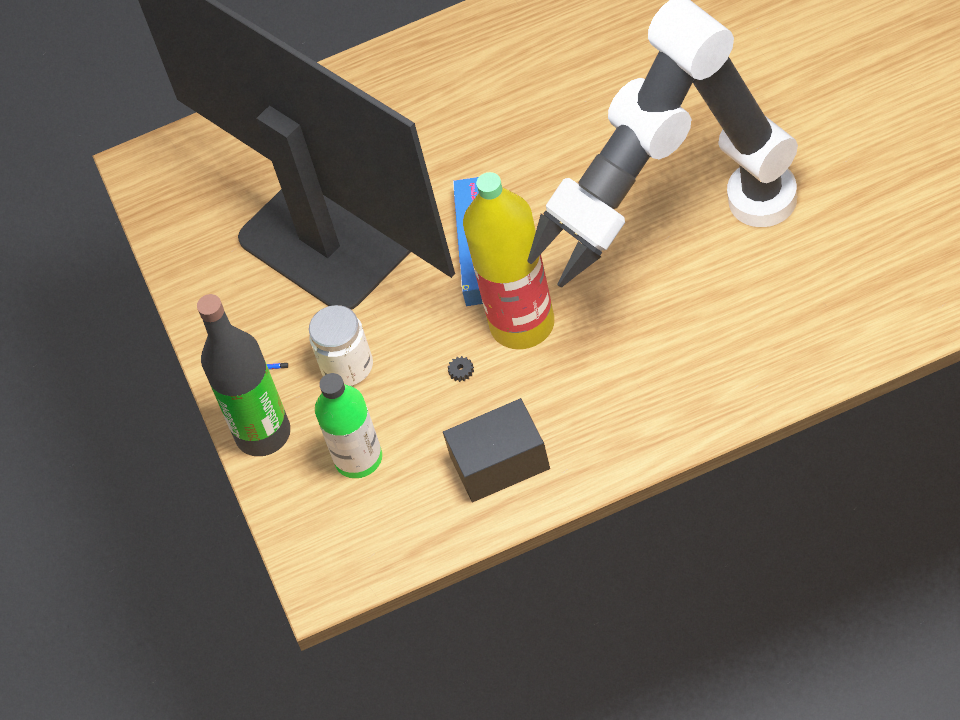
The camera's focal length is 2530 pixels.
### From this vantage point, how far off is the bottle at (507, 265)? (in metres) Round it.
3.2 m.

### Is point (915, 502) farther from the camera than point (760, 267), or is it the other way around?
Point (915, 502).

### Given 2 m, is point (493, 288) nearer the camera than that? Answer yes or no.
No.

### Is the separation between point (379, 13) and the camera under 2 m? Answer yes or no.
No.

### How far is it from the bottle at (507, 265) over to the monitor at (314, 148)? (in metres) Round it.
0.3 m.

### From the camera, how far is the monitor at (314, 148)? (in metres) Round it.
3.3 m.

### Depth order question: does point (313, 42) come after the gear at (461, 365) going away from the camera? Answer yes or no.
Yes.

